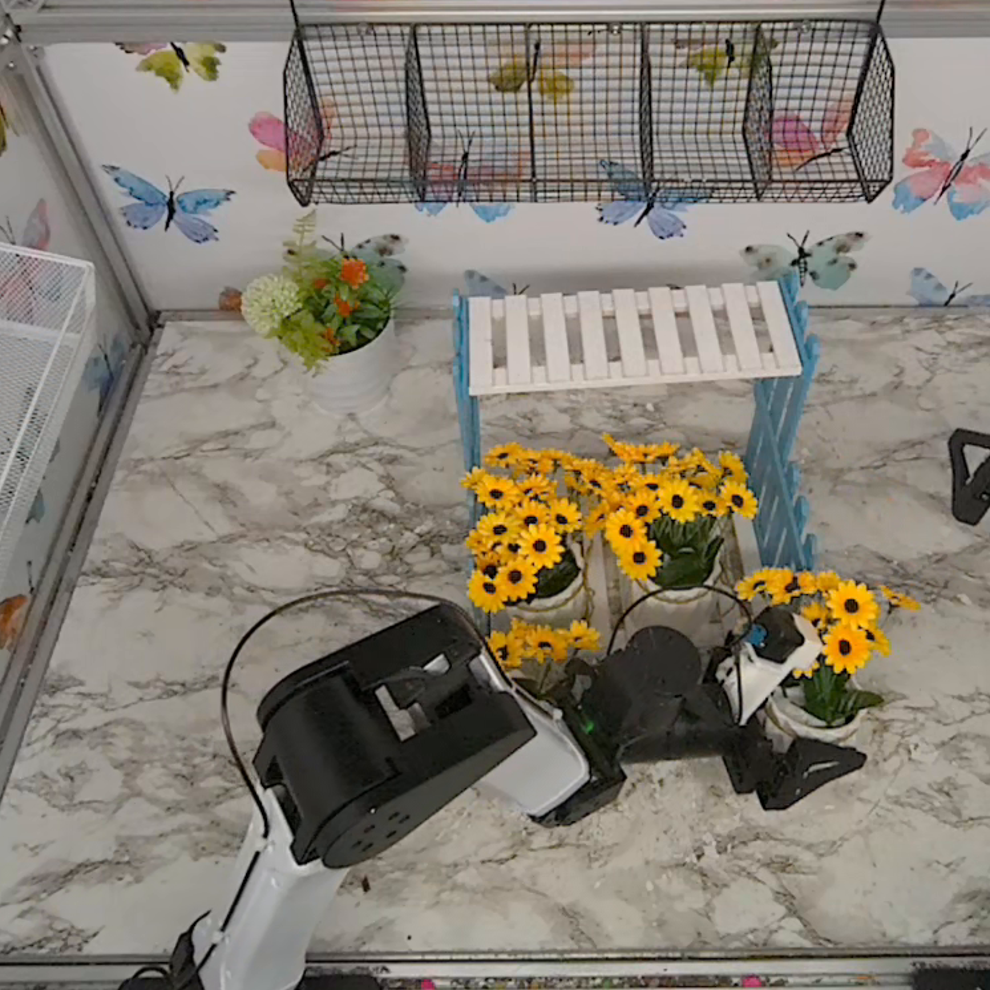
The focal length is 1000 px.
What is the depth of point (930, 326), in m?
1.23
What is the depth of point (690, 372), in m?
0.81
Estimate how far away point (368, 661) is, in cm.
55.0
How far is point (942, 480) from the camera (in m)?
1.08
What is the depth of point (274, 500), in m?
1.06
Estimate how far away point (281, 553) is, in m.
1.03
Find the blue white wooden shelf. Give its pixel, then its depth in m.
(594, 335), 0.835 m
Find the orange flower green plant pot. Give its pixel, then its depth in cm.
(324, 306), 104.2 cm
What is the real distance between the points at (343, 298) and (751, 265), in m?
0.51
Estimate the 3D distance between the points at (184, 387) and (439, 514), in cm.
36.0
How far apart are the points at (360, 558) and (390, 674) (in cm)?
48.9
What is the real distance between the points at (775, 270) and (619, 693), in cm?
67.7
